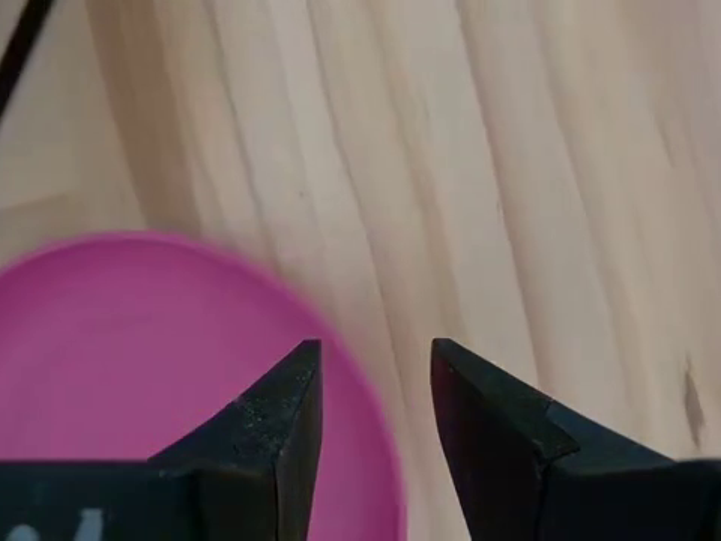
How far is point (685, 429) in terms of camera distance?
0.19 m

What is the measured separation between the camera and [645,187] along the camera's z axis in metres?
0.19

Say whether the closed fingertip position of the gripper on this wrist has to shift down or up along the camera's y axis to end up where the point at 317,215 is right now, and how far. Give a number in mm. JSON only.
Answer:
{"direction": "up", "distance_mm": 41}

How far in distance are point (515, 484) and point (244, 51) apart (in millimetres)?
185

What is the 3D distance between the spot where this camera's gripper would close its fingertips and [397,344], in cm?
8.1

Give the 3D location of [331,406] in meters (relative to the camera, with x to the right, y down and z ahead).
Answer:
(-0.011, 0.052, 0.187)

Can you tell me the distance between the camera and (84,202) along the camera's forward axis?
19.6 centimetres

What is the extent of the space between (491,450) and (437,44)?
0.538 feet

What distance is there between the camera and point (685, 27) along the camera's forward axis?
189mm

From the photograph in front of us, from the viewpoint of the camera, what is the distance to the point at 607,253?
188 millimetres

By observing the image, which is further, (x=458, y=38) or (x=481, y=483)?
(x=458, y=38)

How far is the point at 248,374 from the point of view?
192 mm

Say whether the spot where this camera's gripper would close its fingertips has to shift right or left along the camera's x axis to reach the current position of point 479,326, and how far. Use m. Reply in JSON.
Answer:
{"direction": "right", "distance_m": 0.040}

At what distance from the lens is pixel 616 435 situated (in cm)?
6.6

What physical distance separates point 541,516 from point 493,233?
13.7 cm

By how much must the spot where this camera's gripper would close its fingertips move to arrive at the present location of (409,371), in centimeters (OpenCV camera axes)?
(1.3, 2.0, 8.0)

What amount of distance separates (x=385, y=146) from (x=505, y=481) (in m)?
0.14

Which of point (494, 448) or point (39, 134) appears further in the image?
point (39, 134)

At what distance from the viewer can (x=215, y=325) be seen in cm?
19.3

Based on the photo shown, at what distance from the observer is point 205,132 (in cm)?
19.5

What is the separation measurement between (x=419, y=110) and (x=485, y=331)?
8.9cm

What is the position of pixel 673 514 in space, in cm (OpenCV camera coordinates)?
(2.6, 2.0, 4.2)

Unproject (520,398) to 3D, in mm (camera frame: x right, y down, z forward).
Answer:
(25, 20, 77)

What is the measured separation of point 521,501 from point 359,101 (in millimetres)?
160
